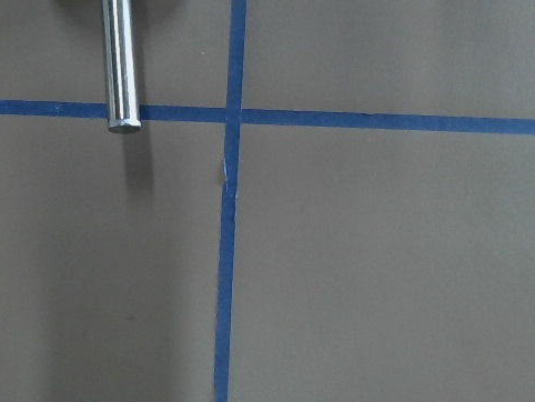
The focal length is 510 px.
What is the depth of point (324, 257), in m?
0.339
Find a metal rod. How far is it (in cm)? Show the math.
Pixel: (120, 69)
Endpoints: (104, 50), (134, 49)
Apparent span = √((134 - 104)² + (50 - 49)²) = 30 px
True span ≈ 1.7 cm
Distance from the camera = focal length × true span / apparent span = 510 × 1.7 / 30 = 28.9 cm
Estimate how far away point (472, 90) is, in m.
0.337
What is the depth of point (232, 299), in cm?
34.1
